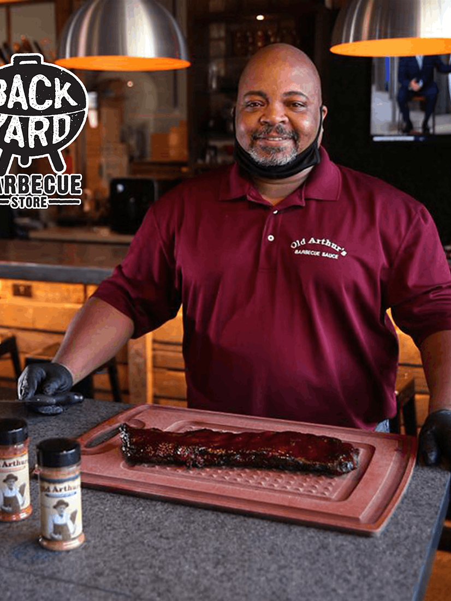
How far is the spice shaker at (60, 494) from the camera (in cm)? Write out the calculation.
Edges: (59, 437), (62, 550)
True span ≈ 17.3 cm
Span in pixels = √((62 − 59)² + (550 − 437)²) = 113 px
Focal length ≈ 800 px
Depth = focal length × true span ÷ span in pixels = 800 × 17.3 ÷ 113 = 122.5 cm
